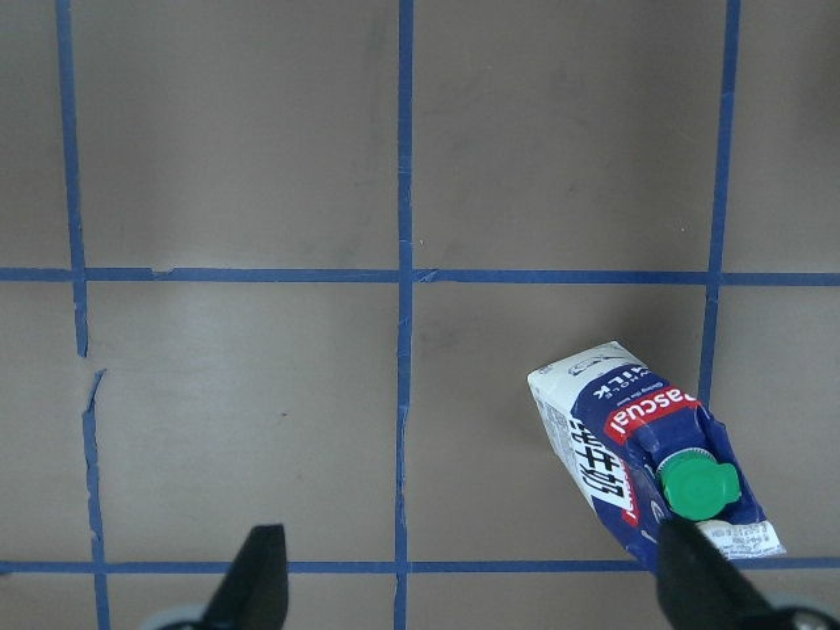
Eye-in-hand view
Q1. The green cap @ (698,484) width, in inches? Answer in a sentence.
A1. Measured across, the green cap @ (698,484) comes to 1.4 inches.

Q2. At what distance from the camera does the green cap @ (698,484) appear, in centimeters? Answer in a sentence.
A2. Along the camera's viewing axis, the green cap @ (698,484) is 29.1 centimeters out.

